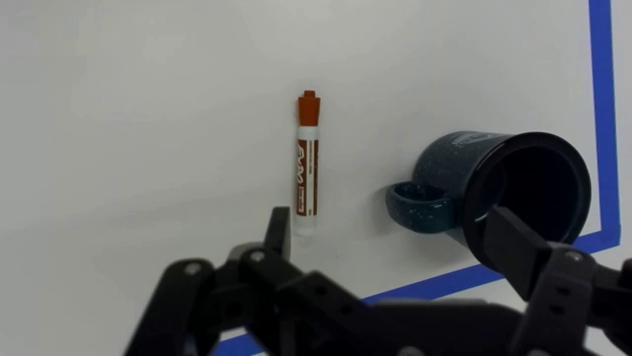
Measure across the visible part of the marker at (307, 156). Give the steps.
True size ≈ 12.8 cm
Opposite edges: (305, 236), (309, 90)
Size in the image = √((309 − 305)² + (236 − 90)²) = 146 px
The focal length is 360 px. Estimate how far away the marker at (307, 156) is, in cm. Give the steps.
Distance from the camera = focal length × true size / size in the image = 360 × 12.8 / 146 = 31.6 cm
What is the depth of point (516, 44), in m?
0.332
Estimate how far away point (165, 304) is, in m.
0.092
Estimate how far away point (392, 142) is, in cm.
33.0
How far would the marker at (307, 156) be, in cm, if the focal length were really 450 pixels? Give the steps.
Distance from the camera = focal length × true size / size in the image = 450 × 12.8 / 146 = 39.5 cm
